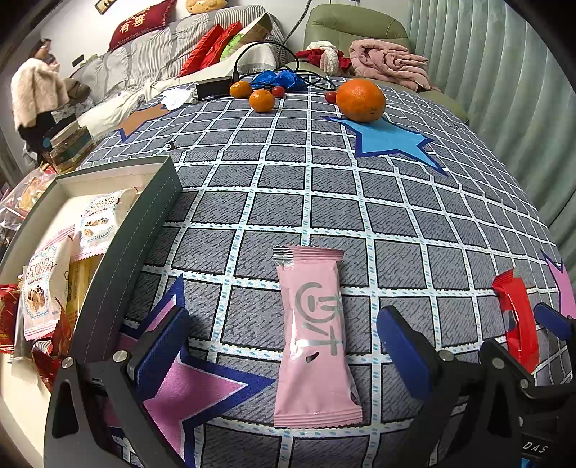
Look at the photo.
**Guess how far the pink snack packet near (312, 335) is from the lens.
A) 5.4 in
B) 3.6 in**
B

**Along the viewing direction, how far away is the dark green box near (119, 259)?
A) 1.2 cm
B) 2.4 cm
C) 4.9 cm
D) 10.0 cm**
D

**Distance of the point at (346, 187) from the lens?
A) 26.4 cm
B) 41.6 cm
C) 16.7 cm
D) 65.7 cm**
C

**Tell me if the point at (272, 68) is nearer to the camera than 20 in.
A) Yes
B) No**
B

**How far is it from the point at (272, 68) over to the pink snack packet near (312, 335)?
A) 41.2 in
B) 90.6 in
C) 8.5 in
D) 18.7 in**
A

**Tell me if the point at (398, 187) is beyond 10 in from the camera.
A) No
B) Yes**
A

